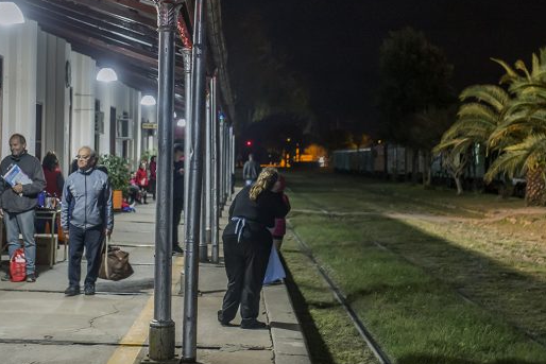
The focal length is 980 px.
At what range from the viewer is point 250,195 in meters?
9.23

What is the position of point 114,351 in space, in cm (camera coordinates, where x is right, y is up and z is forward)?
(-130, -139, 801)

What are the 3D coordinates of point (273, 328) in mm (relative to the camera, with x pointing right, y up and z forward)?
(3, -1329, 8929)

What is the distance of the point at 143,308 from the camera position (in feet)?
33.7

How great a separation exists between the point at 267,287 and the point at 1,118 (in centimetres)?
689

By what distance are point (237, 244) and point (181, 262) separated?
221 inches

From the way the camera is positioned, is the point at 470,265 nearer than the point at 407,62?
Yes

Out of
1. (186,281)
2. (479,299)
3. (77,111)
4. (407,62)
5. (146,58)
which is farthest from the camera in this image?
(407,62)

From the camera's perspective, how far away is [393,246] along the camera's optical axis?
1858cm

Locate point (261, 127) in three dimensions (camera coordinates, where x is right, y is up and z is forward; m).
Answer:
(-0.81, 3.92, 70.35)

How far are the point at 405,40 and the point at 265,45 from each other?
10114 millimetres

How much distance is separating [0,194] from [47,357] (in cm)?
462

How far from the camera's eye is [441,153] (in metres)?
48.5

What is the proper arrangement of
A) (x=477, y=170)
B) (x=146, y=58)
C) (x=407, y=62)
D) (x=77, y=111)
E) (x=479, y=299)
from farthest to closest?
(x=407, y=62) → (x=477, y=170) → (x=77, y=111) → (x=146, y=58) → (x=479, y=299)

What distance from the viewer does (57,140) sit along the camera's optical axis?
65.0 ft

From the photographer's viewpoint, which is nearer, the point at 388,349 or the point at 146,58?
the point at 388,349

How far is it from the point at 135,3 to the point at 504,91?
3065 cm

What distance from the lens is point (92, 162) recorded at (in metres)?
10.8

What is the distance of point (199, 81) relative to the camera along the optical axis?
8.76 m

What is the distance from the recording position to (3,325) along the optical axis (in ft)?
29.5

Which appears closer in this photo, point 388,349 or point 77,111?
point 388,349

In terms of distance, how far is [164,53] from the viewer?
7.34 m

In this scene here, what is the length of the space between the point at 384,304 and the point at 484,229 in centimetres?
1284
